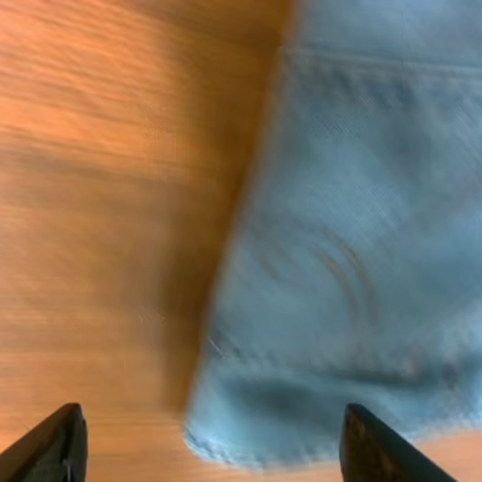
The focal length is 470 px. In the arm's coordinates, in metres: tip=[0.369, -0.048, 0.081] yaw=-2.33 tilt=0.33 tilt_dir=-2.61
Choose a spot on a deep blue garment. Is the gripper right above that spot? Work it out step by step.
Deep blue garment: at (458, 217)
Spot straight below the gripper: (137, 225)
Offset right in the picture ≈ 0.152 m
Offset up in the picture ≈ -0.019 m
Picture right, in the arm's axes = (cos(yaw), sin(yaw)) = (cos(-2.33), sin(-2.33)) = (-0.688, -0.725)
Picture up, in the arm's axes = (-sin(yaw), cos(yaw)) = (0.725, -0.688)
Move = offset right * picture right + offset up * picture up = 0.152 * (-0.688, -0.725) + (-0.019) * (0.725, -0.688) = (-0.118, -0.097) m
Target = tip + move = (0.369, -0.048) + (-0.118, -0.097) = (0.251, -0.145) m
Distance to move = sqrt((-0.118)^2 + (-0.097)^2) = 0.153 m
Lined up (within 0.02 m)? 0.153 >= 0.02, so no
